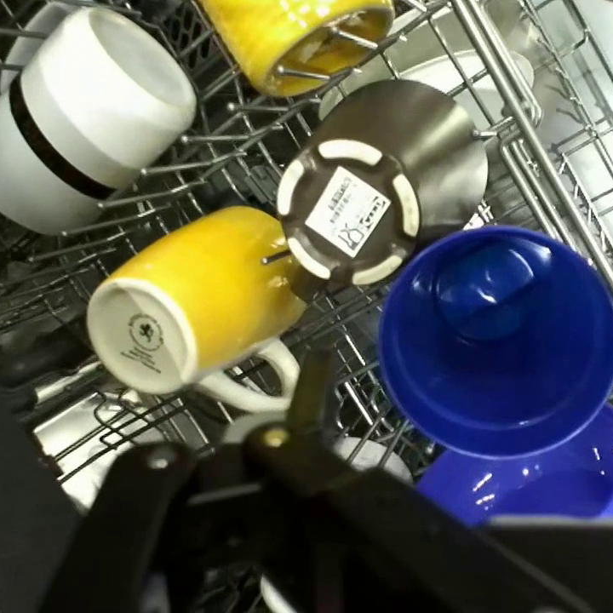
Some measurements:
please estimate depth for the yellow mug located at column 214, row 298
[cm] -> Approx. 29cm.
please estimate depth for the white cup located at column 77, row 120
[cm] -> Approx. 33cm.
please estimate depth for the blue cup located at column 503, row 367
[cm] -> Approx. 33cm.
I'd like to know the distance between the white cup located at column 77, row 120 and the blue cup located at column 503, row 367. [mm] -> Approx. 258mm.
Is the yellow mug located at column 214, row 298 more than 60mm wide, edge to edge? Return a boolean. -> True
